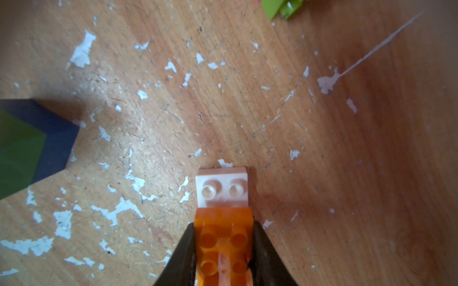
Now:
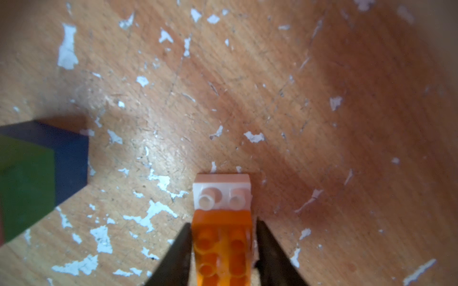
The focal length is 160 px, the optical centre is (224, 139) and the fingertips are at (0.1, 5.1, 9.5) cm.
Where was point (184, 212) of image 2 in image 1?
[150, 214]
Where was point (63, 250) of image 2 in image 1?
[19, 226]
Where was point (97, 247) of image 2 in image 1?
[56, 230]
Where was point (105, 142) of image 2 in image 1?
[94, 136]
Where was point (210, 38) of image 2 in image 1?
[207, 78]
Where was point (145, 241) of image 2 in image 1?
[106, 234]
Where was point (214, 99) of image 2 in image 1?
[199, 126]
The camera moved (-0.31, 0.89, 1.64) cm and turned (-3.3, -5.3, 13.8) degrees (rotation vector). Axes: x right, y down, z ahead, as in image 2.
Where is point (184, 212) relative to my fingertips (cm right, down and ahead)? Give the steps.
Same point in image 1: (150, 214)
Lens distortion: small
With the camera's turn undone = (150, 214) rotated by (3.3, 5.3, -13.8) degrees = (186, 214)
Parallax in x = 186 - 184 = 2 px, too small to triangulate
Depth ≈ 10.4 cm
Right of the camera ≈ -2.6 cm
Down from the camera ≈ 4.4 cm
Offset = (right, down, depth) - fingertips = (-2.6, 4.4, 10.4) - (0.1, 5.1, 9.5) = (-2.7, -0.7, 0.9) cm
If I closed now, would that point be between the fingertips? maybe
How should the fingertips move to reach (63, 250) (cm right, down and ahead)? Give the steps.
Same point in image 1: (19, 226)
Lens distortion: small, but non-square pixels can throw off triangulation
Depth ≈ 11.6 cm
Right of the camera ≈ -11.6 cm
Down from the camera ≈ 7.5 cm
Offset = (right, down, depth) - fingertips = (-11.6, 7.5, 11.6) - (0.1, 5.1, 9.5) = (-11.7, 2.4, 2.1) cm
If I closed now, would that point be between the fingertips? no
